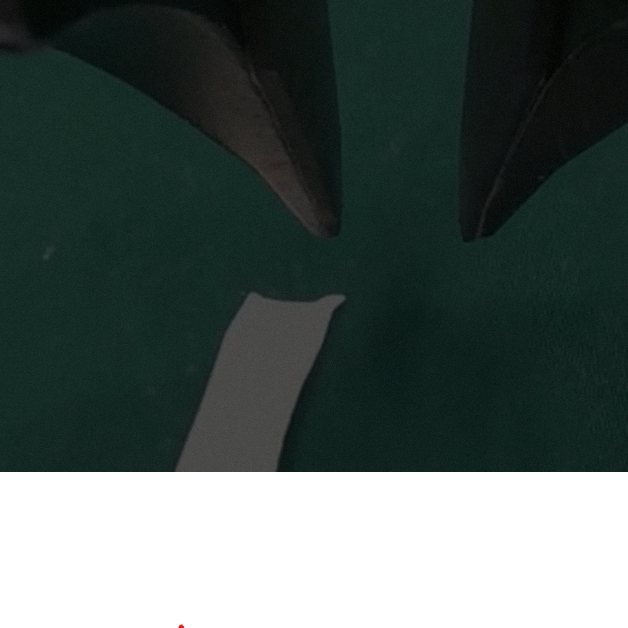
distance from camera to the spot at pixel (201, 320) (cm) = 17.8
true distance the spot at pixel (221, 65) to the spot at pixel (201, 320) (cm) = 10.3
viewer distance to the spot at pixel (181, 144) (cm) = 21.2
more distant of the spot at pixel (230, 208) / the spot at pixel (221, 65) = spot at pixel (230, 208)
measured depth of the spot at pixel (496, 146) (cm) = 10.3
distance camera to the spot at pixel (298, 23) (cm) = 9.4
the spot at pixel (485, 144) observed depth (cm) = 11.0
